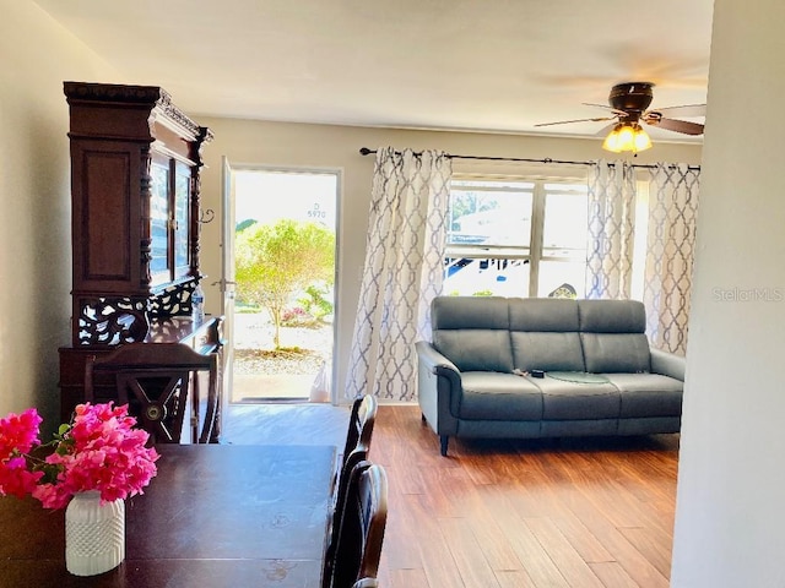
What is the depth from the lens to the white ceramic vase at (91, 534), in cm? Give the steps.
Edges: (93, 491), (93, 576)
Real span across the view ≈ 17.5 cm
Span in pixels = 576 - 491 = 85 px
Focal length ≈ 550 px
Depth = focal length * real span / span in pixels = 550 * 17.5 / 85 = 113.2 cm
